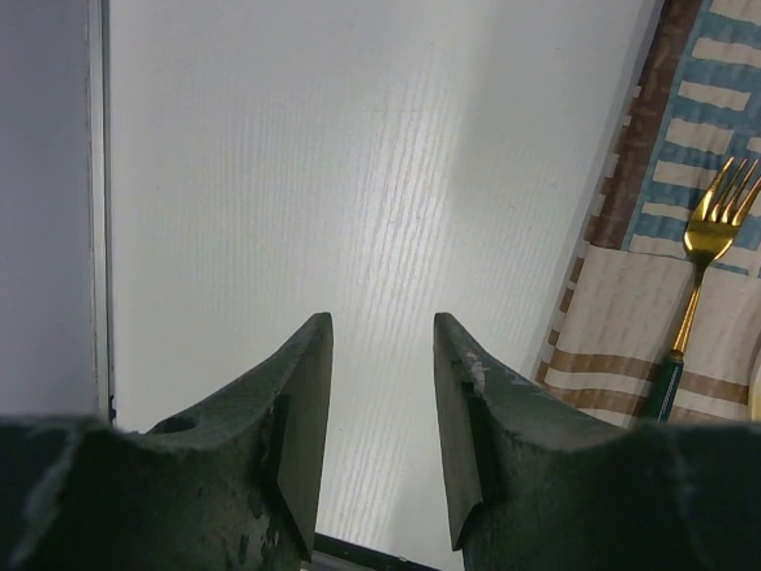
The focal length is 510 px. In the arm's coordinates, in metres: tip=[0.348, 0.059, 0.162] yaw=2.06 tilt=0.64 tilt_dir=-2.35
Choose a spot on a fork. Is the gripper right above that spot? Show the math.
Fork: pixel (721, 213)
Going straight down, the gripper lands at: (439, 222)
Error right in the picture ≈ 0.142 m
Error up in the picture ≈ 0.012 m
Picture right, in the arm's axes = (cos(yaw), sin(yaw)) = (cos(2.06), sin(2.06)) = (-0.470, 0.883)
Picture up, in the arm's axes = (-sin(yaw), cos(yaw)) = (-0.883, -0.470)
Move = error right · picture right + error up · picture up = 0.142 · (-0.470, 0.883) + 0.012 · (-0.883, -0.470) = (-0.077, 0.120) m
Goal = tip + move = (0.348, 0.059) + (-0.077, 0.120) = (0.271, 0.179) m
Distance to move = √((-0.077)² + 0.120²) = 0.143 m
Lined up (within 0.02 m)? 0.143 ≥ 0.02, so no
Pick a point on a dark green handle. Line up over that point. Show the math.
Dark green handle: pixel (657, 408)
Going straight down, the gripper lands at: (439, 222)
Error right in the picture ≈ 0.127 m
Error up in the picture ≈ -0.102 m
Picture right, in the arm's axes = (cos(yaw), sin(yaw)) = (cos(2.06), sin(2.06)) = (-0.470, 0.883)
Picture up, in the arm's axes = (-sin(yaw), cos(yaw)) = (-0.883, -0.470)
Move = error right · picture right + error up · picture up = 0.127 · (-0.470, 0.883) + (-0.102) · (-0.883, -0.470) = (0.030, 0.160) m
Goal = tip + move = (0.348, 0.059) + (0.030, 0.160) = (0.378, 0.219) m
Distance to move = √(0.030² + 0.160²) = 0.163 m
Lined up before moving (within 0.02 m)? 0.163 ≥ 0.02, so no
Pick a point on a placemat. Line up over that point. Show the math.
Placemat: pixel (714, 98)
Going straight down, the gripper lands at: (439, 222)
Error right in the picture ≈ 0.130 m
Error up in the picture ≈ 0.067 m
Picture right, in the arm's axes = (cos(yaw), sin(yaw)) = (cos(2.06), sin(2.06)) = (-0.470, 0.883)
Picture up, in the arm's axes = (-sin(yaw), cos(yaw)) = (-0.883, -0.470)
Move = error right · picture right + error up · picture up = 0.130 · (-0.470, 0.883) + 0.067 · (-0.883, -0.470) = (-0.120, 0.083) m
Goal = tip + move = (0.348, 0.059) + (-0.120, 0.083) = (0.228, 0.142) m
Distance to move = √((-0.120)² + 0.083²) = 0.146 m
Lined up before moving (within 0.02 m)? 0.146 ≥ 0.02, so no
